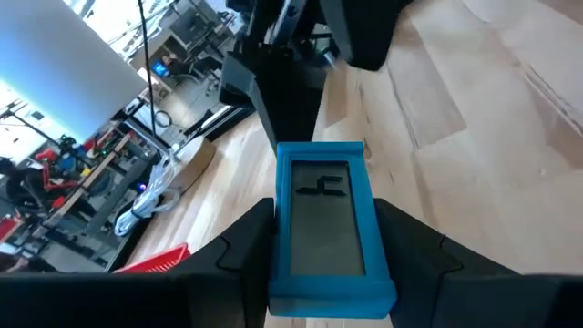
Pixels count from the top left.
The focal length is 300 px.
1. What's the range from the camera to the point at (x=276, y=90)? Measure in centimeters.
15.6
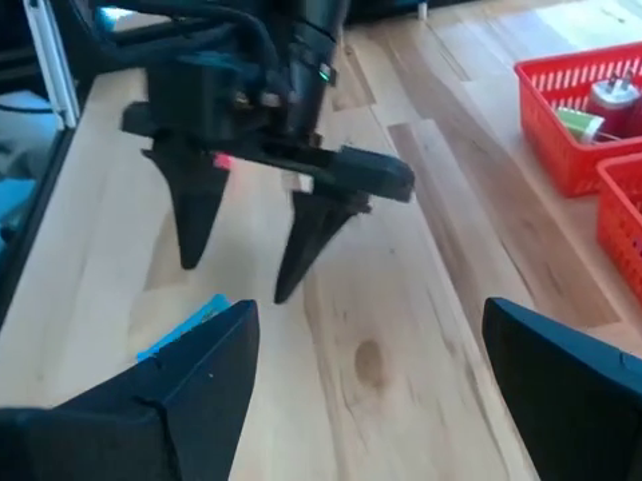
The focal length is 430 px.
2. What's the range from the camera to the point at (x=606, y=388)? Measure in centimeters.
6.4
